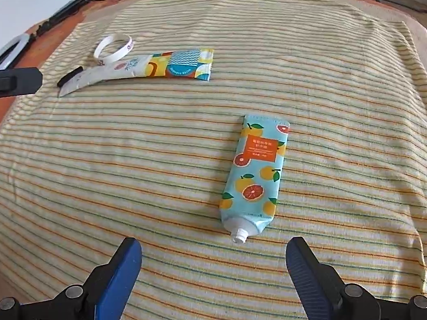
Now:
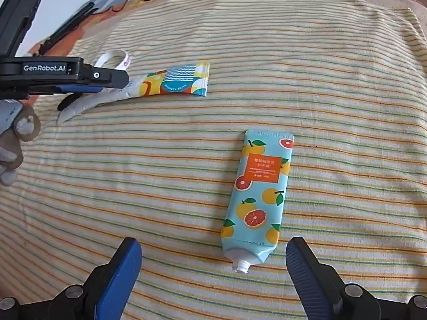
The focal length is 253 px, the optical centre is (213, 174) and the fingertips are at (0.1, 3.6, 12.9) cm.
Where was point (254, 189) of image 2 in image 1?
[253, 166]
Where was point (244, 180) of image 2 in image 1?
[243, 157]
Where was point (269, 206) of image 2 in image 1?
[266, 182]
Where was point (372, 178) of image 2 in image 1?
[360, 165]
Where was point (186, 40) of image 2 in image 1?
[190, 30]
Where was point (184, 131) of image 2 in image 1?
[184, 112]
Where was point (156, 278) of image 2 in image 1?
[152, 249]
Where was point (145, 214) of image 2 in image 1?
[142, 186]
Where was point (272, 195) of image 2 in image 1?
[270, 172]
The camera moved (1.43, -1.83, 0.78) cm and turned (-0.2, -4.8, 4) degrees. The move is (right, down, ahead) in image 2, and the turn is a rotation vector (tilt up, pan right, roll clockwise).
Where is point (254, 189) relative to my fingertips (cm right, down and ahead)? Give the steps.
In image 1: (253, 166)
Lens distortion: small
Without the rotation = (253, 166) rotated by (0.2, 4.8, -4) degrees = (274, 161)
Disparity in y = 161 - 189 = -28 px
Pixels from centre = 161 - 174 = -13 px
Depth = (focal length * move down - pixels from centre * move ahead) / disparity = (253 * (-1.83) - (-13) * 0.78) / (-28) = (-462.99 - (-10.14)) / (-28) = -452.85 / (-28) = 16.2 cm
Right of the camera = (x - centre x) * depth / focal length = (254 - 213) * 16.2 / 253 = 2.6 cm
Down from the camera = (y - centre y) * depth / focal length = (189 - 174) * 16.2 / 253 = 1.0 cm
Offset = (right, down, depth) - fingertips = (2.6, 1.0, 16.2) - (0.1, 3.6, 12.9) = (2.5, -2.6, 3.3) cm
Would the fingertips close on that exact spot? no
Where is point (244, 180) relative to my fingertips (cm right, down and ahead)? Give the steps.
In image 1: (243, 157)
Lens distortion: small
Without the rotation = (243, 157) rotated by (0.2, 4.8, -4) degrees = (263, 153)
Disparity in y = 153 - 180 = -27 px
Pixels from centre = 153 - 174 = -21 px
Depth = (focal length * move down - pixels from centre * move ahead) / disparity = (253 * (-1.83) - (-21) * 0.78) / (-27) = (-462.99 - (-16.38)) / (-27) = -446.61 / (-27) = 16.5 cm
Right of the camera = (x - centre x) * depth / focal length = (244 - 213) * 16.5 / 253 = 2.0 cm
Down from the camera = (y - centre y) * depth / focal length = (180 - 174) * 16.5 / 253 = 0.4 cm
Offset = (right, down, depth) - fingertips = (2.0, 0.4, 16.5) - (0.1, 3.6, 12.9) = (1.9, -3.2, 3.6) cm
Would the fingertips close on that exact spot? no
